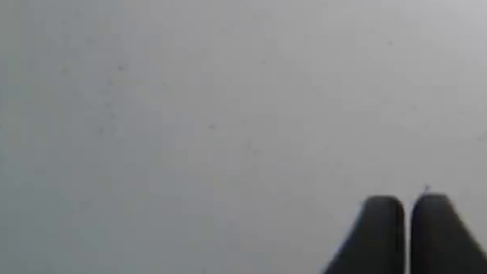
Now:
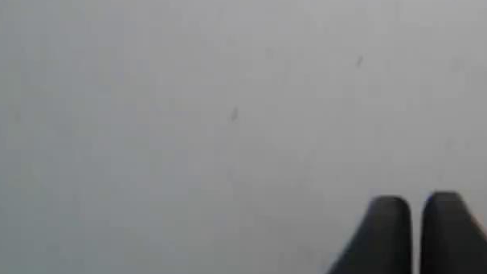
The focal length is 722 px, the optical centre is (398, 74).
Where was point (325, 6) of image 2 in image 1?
out of view
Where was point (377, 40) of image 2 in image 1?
out of view
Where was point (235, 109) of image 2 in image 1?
[427, 177]
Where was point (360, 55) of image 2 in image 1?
out of view
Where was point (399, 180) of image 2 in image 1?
out of view
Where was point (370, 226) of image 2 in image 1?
on the gripper
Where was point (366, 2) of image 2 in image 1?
out of view
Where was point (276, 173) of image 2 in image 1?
hidden
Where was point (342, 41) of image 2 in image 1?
out of view
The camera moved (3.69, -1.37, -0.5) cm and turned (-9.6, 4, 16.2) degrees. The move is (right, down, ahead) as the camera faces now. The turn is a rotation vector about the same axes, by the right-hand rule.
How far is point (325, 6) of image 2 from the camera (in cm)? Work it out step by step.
In image 1: out of view, so can't triangulate
Estimated depth ≈ 16.8 cm
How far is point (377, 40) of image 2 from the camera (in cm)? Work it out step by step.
In image 1: out of view, so can't triangulate
Estimated depth ≈ 16.6 cm
